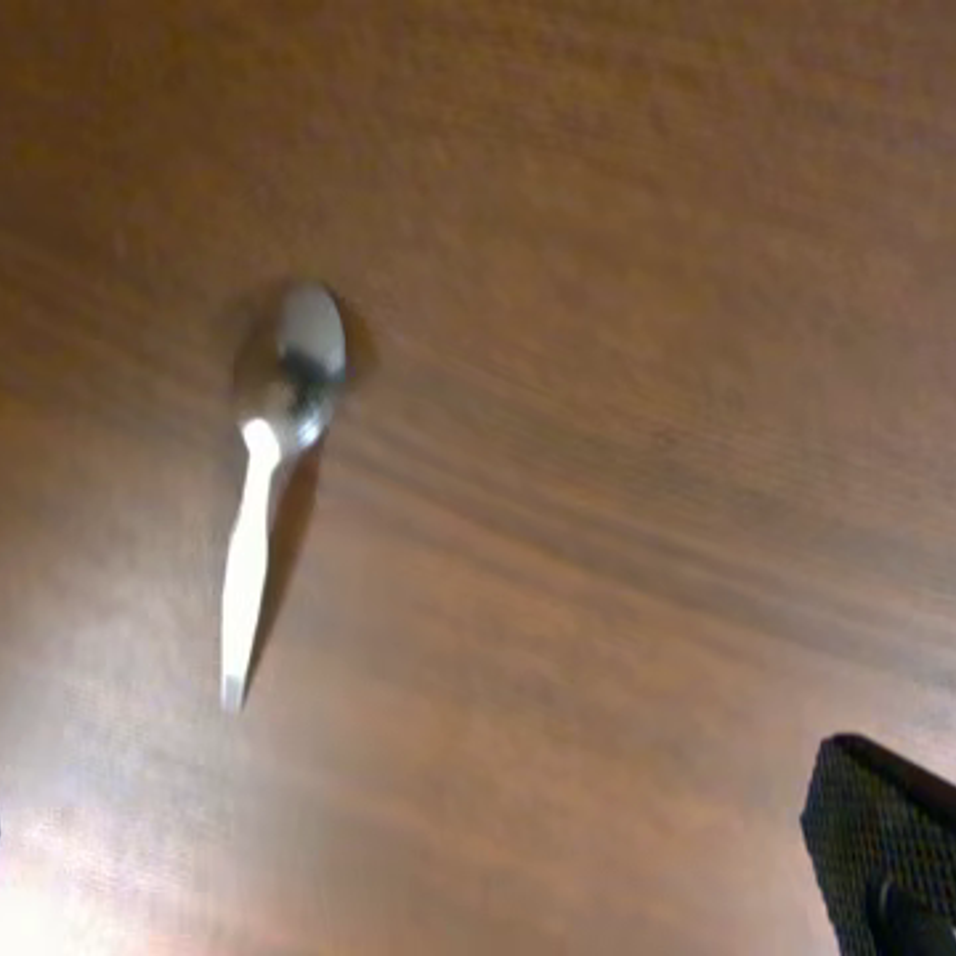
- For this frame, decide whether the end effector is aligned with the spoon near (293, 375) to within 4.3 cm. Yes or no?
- Yes.
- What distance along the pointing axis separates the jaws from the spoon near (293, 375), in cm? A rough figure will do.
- 14 cm.
